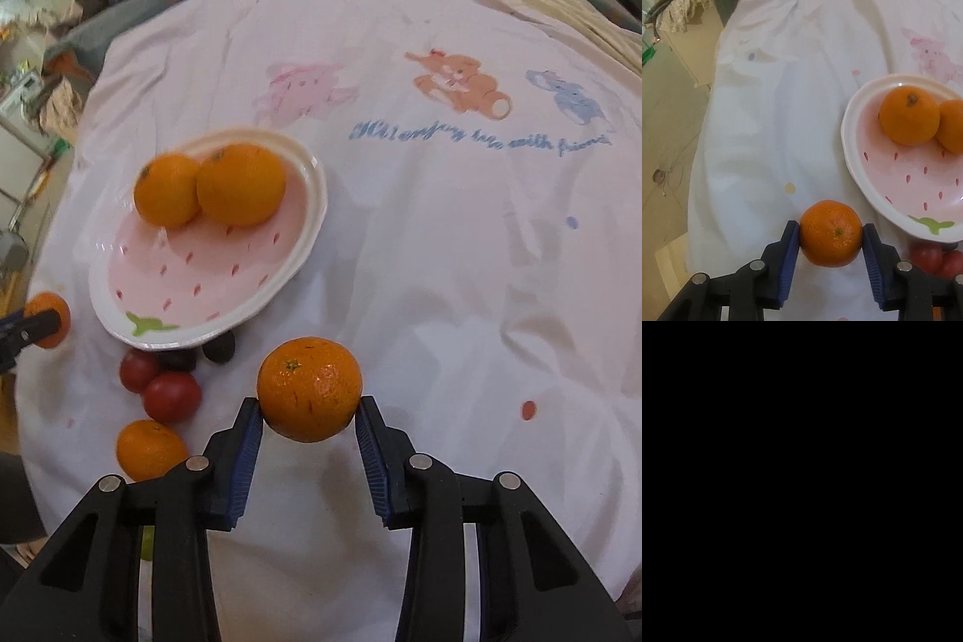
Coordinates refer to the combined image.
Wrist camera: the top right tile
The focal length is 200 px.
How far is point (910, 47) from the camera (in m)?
0.26
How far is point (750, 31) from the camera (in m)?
0.25
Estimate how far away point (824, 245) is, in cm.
10.3
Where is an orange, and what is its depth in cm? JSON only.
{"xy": [831, 233], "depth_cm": 10.5}
